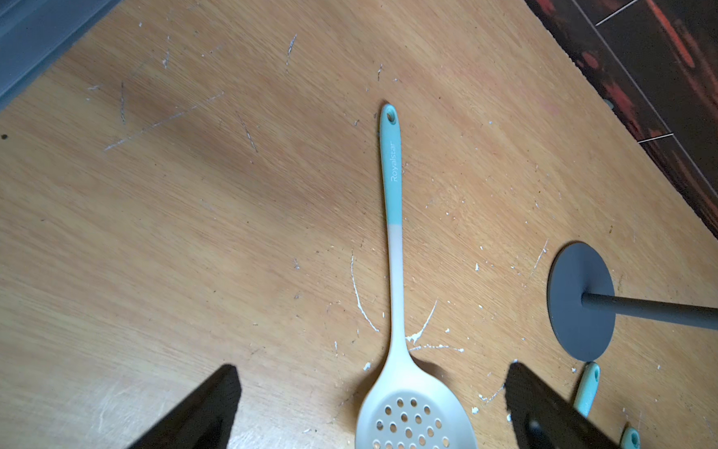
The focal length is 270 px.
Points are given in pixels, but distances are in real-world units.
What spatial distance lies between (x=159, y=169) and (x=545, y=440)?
240 mm

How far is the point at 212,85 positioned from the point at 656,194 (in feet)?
2.20

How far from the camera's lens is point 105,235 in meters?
0.18

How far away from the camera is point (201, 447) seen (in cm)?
8.1

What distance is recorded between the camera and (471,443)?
0.22 meters

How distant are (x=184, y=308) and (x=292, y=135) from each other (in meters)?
0.14

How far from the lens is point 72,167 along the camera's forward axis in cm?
17.6

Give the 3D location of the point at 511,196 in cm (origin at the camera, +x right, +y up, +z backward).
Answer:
(18.2, 3.1, -32.0)

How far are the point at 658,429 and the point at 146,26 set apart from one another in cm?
74.2

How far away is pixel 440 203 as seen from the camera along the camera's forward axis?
0.28m

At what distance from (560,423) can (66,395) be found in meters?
0.24

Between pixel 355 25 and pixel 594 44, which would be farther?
pixel 594 44

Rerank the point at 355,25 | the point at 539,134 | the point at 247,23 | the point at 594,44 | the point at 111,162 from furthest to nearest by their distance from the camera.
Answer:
the point at 594,44, the point at 539,134, the point at 355,25, the point at 247,23, the point at 111,162

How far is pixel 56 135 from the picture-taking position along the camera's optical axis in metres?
0.17

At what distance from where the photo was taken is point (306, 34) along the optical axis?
0.24 m

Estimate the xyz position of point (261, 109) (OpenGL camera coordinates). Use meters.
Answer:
(-0.078, 0.087, -0.222)

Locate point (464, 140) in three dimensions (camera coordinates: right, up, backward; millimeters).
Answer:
(118, 87, -301)

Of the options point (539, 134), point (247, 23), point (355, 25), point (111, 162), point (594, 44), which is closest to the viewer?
point (111, 162)

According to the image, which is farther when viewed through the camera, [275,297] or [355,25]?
[355,25]

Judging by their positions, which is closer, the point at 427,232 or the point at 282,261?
the point at 282,261

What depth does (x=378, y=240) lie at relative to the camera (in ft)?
0.82

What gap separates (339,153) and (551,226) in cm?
28.6

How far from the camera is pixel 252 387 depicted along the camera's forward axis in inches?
7.85
